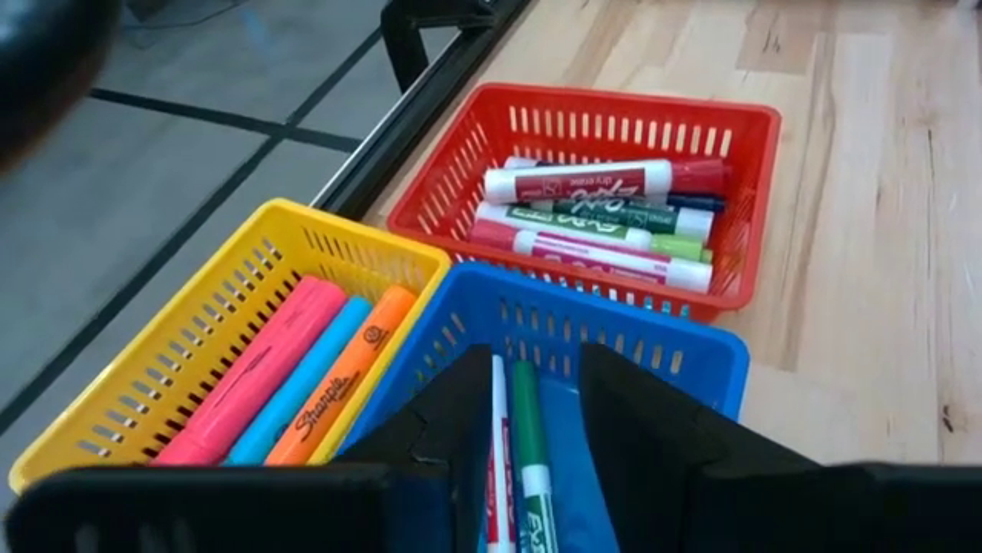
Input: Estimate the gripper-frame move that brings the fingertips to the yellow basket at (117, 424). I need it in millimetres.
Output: left by 169 mm; down by 72 mm; forward by 77 mm
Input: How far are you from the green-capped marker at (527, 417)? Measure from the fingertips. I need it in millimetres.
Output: roughly 104 mm
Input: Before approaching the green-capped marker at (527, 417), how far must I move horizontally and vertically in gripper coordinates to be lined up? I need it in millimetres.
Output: right by 3 mm; down by 68 mm
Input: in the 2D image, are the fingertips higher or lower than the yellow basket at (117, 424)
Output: higher
